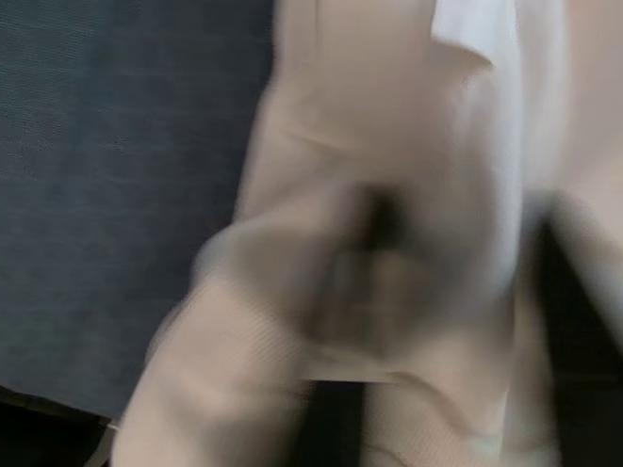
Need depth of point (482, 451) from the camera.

I'd say 117 millimetres.

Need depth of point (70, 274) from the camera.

I'd say 128 millimetres.

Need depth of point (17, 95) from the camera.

I'd say 111 millimetres.

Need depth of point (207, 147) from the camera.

I'd say 116 millimetres.

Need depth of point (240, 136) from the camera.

I'd say 115 millimetres.

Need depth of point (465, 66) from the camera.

I'd say 100 millimetres.

